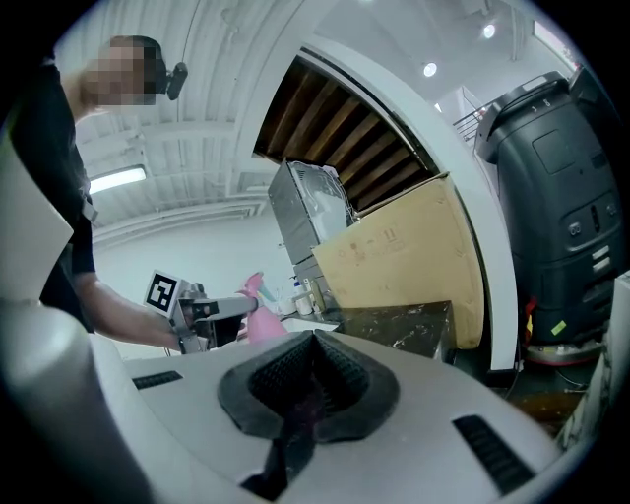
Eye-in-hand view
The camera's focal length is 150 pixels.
Give the depth of the spot at (450, 249) relative to the camera. Give it in metres.
0.26
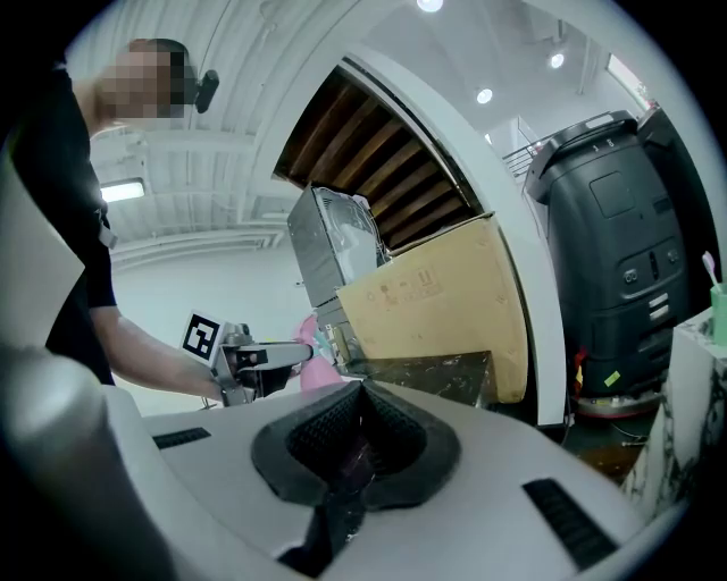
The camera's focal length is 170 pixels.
Give the depth of the spot at (498, 353) relative to the camera. Give it in metres.
0.32
